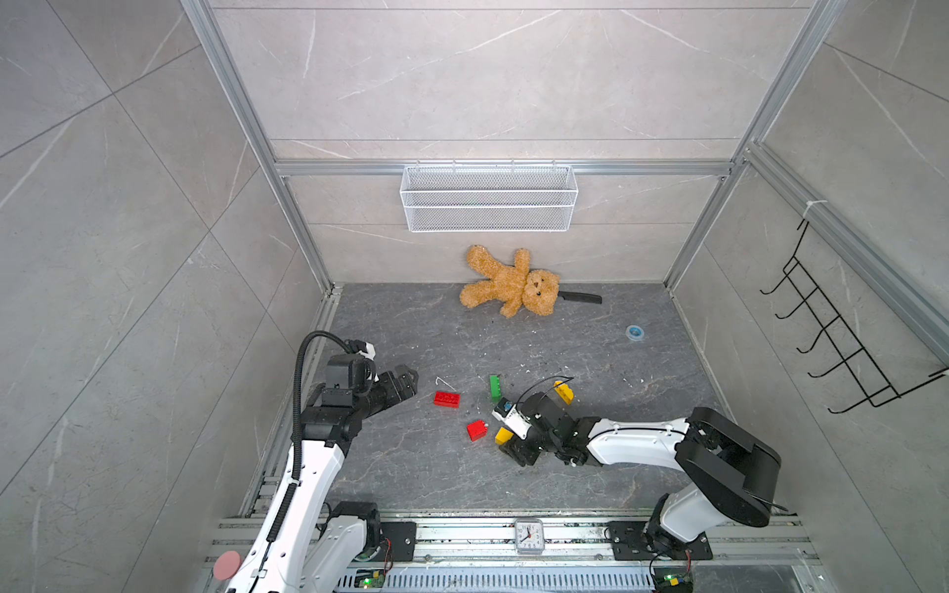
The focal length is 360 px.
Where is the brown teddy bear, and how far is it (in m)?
(516, 285), 1.134 m
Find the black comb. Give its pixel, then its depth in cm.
(583, 297), 119.6 cm
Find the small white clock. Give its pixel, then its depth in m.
(530, 534), 0.747 m
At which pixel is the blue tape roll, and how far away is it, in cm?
(634, 333), 110.3 cm
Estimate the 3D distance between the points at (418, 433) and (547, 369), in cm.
39.0
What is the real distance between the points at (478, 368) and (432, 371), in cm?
13.2
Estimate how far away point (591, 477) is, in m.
0.840
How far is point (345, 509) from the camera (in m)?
0.667
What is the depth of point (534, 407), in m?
0.698
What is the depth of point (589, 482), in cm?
83.3
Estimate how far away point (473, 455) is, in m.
0.870
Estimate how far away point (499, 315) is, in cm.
113.8
